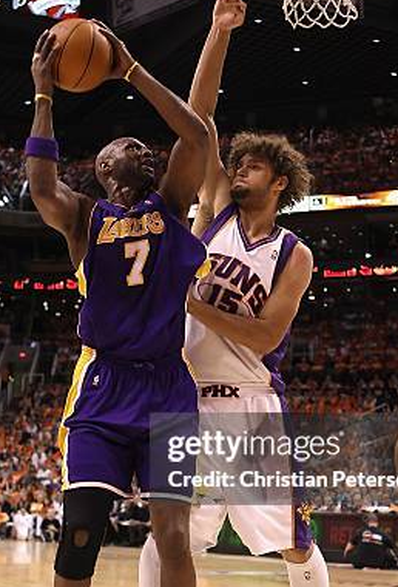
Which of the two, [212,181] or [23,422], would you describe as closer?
[212,181]

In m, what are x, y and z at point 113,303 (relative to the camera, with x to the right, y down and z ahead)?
(-0.30, 0.04, 3.80)

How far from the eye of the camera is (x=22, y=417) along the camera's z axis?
2636 centimetres

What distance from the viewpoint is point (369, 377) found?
82.1 ft

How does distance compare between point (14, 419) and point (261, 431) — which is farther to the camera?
point (14, 419)

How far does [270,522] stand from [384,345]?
73.8 feet

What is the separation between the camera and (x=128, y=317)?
12.4 feet

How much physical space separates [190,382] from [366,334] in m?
23.5

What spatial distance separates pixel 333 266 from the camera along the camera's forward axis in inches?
1058

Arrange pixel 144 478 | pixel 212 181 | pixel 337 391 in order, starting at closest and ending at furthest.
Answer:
pixel 144 478, pixel 212 181, pixel 337 391

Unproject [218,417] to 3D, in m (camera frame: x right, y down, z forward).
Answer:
(0.07, 0.48, 4.16)

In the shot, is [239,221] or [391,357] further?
[391,357]

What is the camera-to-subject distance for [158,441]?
372cm

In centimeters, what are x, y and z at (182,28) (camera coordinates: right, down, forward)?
(-32, -522, 2133)

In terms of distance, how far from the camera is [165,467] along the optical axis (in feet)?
12.1

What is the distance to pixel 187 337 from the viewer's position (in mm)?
4281

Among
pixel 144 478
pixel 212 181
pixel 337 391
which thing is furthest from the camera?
pixel 337 391

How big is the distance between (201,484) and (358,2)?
1362 centimetres

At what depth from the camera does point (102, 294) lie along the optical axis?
3.82 metres

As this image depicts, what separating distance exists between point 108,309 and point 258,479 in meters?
0.87

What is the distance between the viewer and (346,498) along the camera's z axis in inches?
640

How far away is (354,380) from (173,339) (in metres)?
21.7

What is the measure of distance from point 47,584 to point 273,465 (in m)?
7.17
